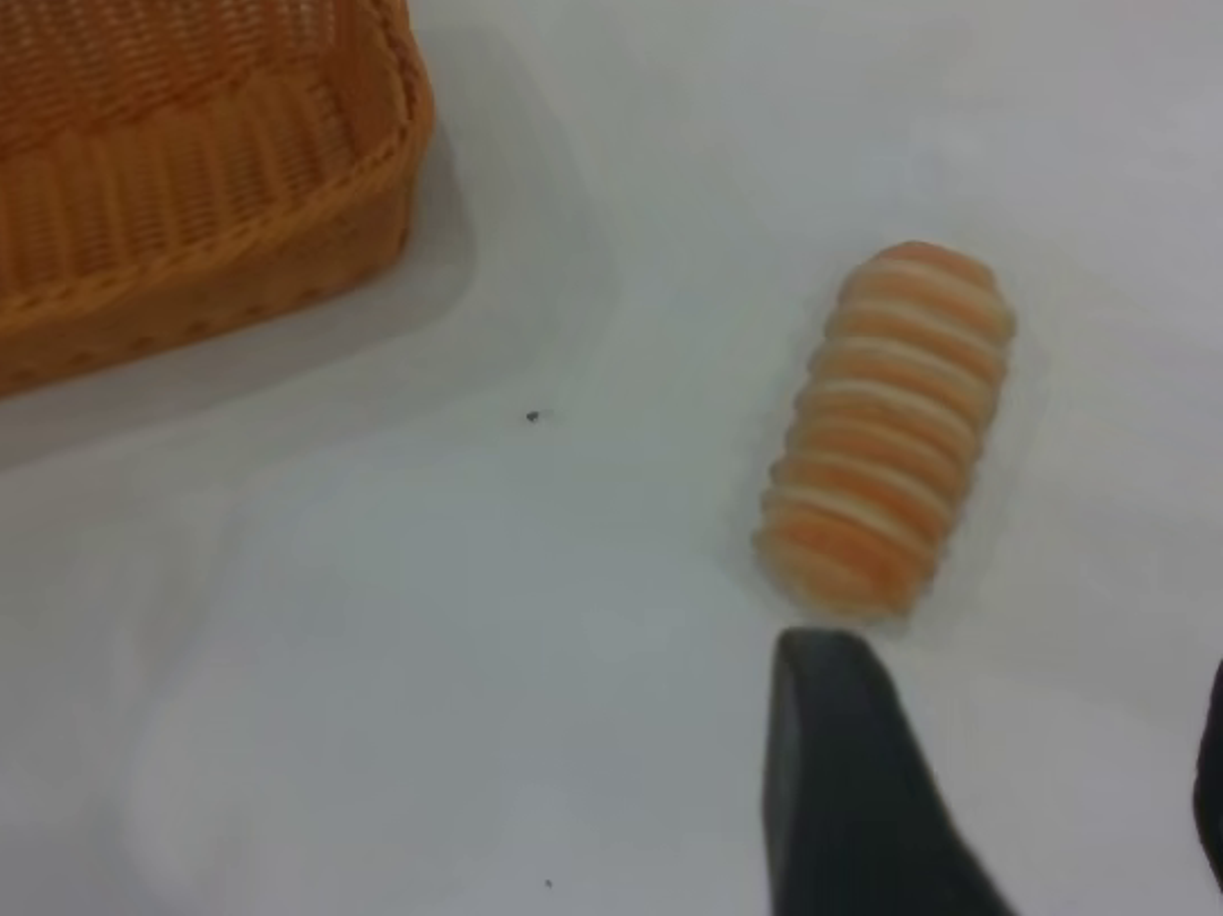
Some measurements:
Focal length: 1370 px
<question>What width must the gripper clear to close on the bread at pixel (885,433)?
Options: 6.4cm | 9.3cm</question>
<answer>6.4cm</answer>
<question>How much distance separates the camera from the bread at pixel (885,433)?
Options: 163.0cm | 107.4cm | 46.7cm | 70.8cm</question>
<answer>46.7cm</answer>
